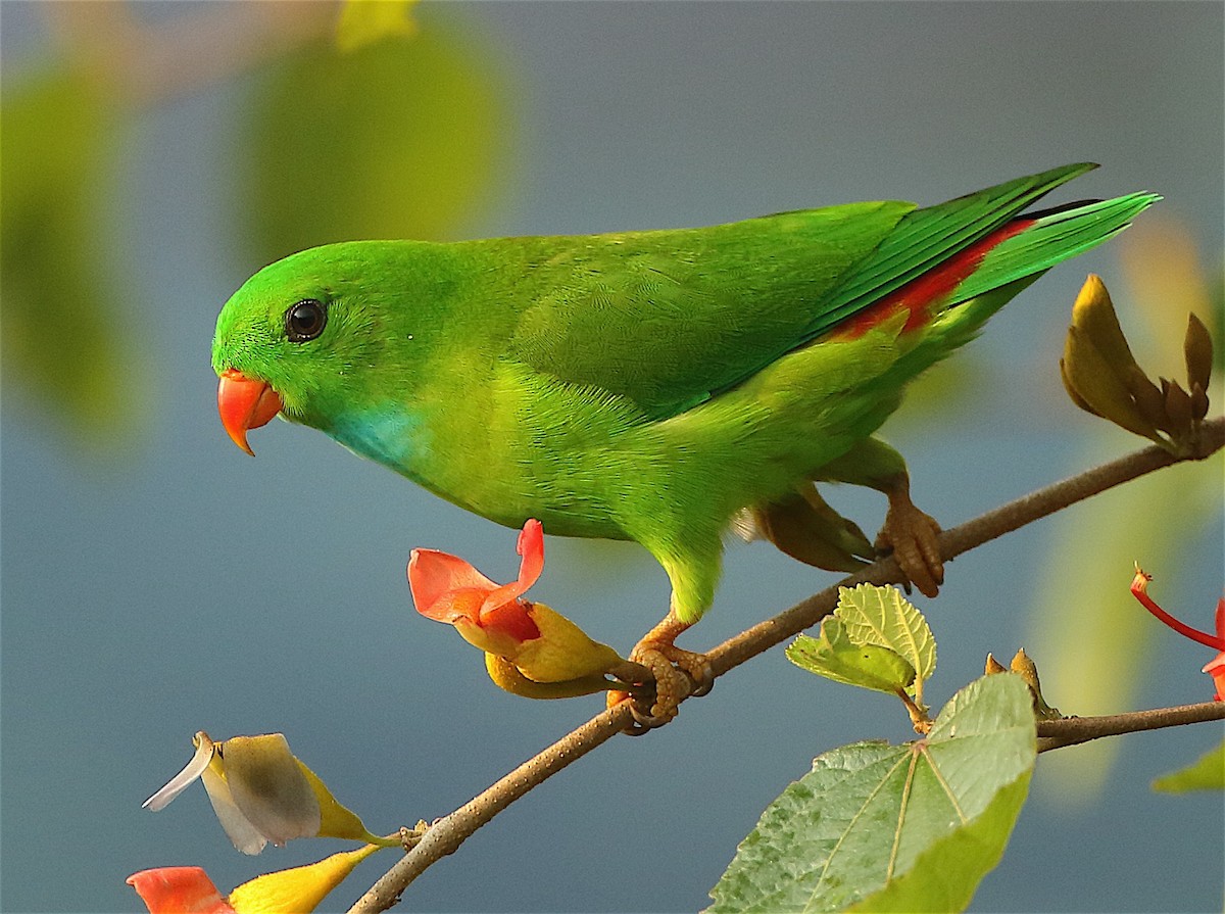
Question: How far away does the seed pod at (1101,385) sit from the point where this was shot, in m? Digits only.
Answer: 0.246

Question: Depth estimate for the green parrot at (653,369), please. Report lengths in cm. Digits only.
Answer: 29.0

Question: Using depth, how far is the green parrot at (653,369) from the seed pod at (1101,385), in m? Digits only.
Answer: 0.074

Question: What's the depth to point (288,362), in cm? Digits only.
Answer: 29.7

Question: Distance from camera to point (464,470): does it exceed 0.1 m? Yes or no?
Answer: Yes.

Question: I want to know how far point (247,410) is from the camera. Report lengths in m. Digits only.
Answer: 0.300

